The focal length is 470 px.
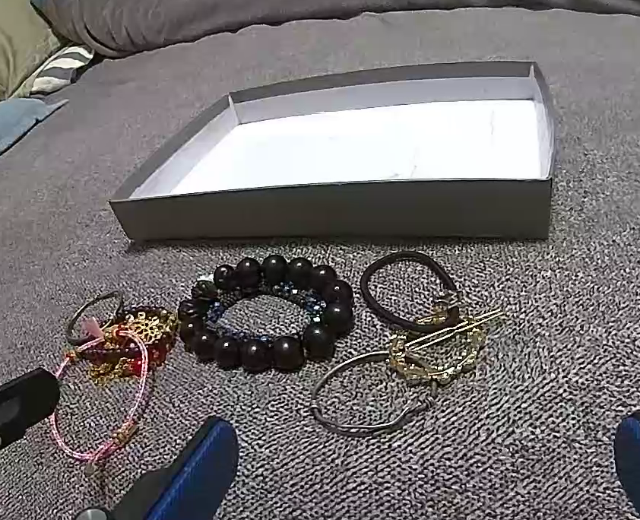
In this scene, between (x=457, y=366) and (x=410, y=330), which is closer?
(x=457, y=366)

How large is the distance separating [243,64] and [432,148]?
431mm

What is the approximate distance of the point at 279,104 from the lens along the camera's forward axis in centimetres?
43.3

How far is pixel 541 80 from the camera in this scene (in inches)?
12.07

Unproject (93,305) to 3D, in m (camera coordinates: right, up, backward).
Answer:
(-0.154, -0.027, -0.288)

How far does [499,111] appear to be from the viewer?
341 millimetres

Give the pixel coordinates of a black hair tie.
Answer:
(409, 289)

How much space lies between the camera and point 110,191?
0.423 meters

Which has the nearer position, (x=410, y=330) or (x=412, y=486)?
(x=412, y=486)

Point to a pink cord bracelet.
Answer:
(101, 410)

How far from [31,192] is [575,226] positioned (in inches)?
23.13

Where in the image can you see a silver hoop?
(367,399)

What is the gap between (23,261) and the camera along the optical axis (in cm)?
37.8

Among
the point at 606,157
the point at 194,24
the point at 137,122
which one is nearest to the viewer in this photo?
the point at 606,157

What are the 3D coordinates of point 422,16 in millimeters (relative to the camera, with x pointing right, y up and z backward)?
(143, 389, -658)

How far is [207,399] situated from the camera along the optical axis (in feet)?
0.641

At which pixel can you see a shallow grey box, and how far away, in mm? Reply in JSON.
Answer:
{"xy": [337, 213], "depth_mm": 253}

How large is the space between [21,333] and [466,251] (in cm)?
29.5

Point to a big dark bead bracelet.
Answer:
(268,323)

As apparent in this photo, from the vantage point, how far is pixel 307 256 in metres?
0.263

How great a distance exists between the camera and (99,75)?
3.040 feet

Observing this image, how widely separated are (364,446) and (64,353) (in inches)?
7.84
